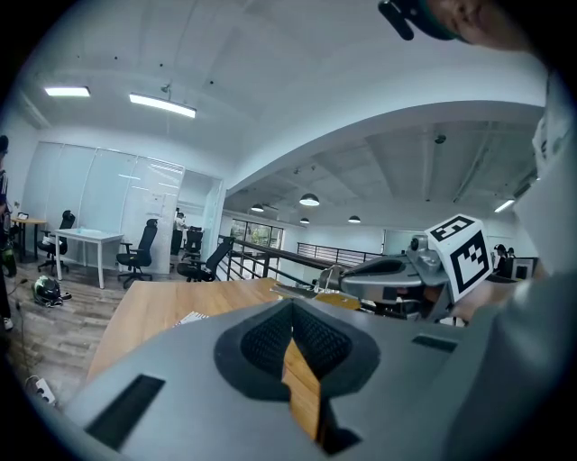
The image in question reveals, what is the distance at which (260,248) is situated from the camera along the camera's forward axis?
1710mm

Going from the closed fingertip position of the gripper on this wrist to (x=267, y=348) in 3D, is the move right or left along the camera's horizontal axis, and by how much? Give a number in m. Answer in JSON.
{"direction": "left", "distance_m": 0.020}

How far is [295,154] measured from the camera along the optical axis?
1509mm

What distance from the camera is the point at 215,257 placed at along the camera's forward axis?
2.10m

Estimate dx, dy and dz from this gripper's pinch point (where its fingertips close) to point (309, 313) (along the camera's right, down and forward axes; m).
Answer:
(0.006, 0.000, -0.032)

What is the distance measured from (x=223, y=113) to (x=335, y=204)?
492.7cm

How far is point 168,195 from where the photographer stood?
7.413 feet

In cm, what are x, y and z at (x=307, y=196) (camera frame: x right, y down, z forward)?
(47.3, -79.0, 307.4)

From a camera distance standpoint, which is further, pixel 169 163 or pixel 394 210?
pixel 394 210

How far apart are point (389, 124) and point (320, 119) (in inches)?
28.21

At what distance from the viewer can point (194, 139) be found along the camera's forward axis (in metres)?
2.43

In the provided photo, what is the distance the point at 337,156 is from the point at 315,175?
3.320ft

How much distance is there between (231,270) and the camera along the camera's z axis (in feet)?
8.36

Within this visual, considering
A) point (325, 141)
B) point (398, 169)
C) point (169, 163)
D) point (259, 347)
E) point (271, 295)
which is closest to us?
point (259, 347)

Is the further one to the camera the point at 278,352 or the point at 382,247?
the point at 382,247

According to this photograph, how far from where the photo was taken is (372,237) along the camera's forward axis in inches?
192.43

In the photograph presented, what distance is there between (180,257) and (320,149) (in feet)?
14.67

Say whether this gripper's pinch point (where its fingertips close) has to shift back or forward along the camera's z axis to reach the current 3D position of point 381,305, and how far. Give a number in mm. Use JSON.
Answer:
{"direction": "forward", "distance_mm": 36}

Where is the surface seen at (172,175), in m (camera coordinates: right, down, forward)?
(-2.461, -1.196, 2.282)

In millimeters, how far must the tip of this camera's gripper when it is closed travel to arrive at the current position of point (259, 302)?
693

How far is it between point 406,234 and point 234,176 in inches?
238.32

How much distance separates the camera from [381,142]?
2206mm

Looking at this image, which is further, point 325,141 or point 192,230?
point 192,230

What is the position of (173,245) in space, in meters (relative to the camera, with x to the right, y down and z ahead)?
(-3.519, 0.455, 3.470)

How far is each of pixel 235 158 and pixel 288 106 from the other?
75.01 inches

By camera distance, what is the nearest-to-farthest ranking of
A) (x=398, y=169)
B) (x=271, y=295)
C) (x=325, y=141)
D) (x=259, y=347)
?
(x=259, y=347), (x=271, y=295), (x=325, y=141), (x=398, y=169)

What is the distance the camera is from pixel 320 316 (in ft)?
0.23
